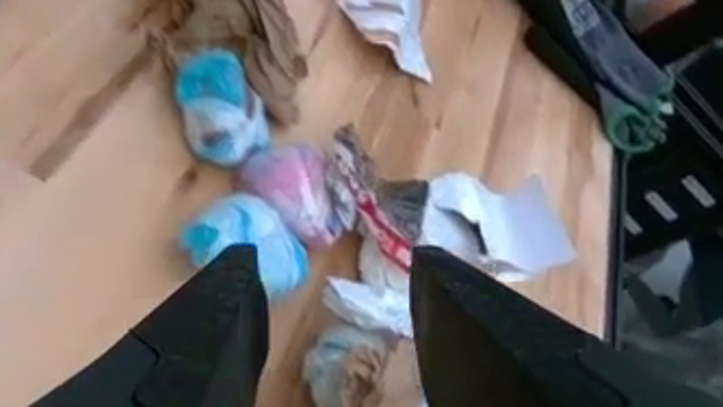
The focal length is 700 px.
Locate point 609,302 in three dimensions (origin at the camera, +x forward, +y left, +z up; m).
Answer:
(0.550, -0.181, -0.072)

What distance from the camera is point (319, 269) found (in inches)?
14.37

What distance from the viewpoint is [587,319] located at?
1.705ft

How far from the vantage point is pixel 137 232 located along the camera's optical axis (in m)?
0.301

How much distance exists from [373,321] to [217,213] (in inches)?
3.41

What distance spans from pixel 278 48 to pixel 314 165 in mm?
74

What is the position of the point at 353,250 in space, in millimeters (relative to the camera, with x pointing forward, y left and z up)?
(387, 5, -25)

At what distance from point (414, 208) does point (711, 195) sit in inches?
22.09

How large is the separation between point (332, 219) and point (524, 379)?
285 mm

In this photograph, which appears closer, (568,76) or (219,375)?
(219,375)

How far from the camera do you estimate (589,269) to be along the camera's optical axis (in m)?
0.549

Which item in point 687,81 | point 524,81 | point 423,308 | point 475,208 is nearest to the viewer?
point 423,308

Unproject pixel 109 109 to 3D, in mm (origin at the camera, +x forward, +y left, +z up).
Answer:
(314, 118, 44)

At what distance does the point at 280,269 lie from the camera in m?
0.310

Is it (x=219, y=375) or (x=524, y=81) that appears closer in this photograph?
(x=219, y=375)

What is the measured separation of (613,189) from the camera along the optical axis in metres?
0.632

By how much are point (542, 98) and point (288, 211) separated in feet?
1.118

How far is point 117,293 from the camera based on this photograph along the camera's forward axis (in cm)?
28.5

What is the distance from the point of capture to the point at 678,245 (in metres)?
0.904

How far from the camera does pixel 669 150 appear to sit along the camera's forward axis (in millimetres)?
790

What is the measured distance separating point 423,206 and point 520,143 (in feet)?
0.640

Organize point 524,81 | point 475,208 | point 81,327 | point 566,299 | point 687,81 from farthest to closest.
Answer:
point 687,81 → point 524,81 → point 566,299 → point 475,208 → point 81,327

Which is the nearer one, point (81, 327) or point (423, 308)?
point (423, 308)
